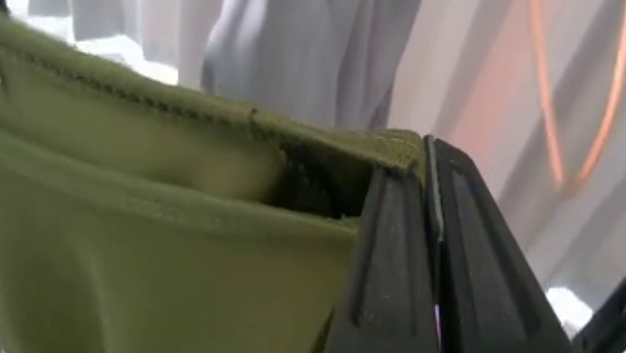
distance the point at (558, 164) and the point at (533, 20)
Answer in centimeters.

27.6 centimetres

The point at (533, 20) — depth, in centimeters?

98.0 centimetres

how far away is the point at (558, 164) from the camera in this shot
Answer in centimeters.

106.3 centimetres

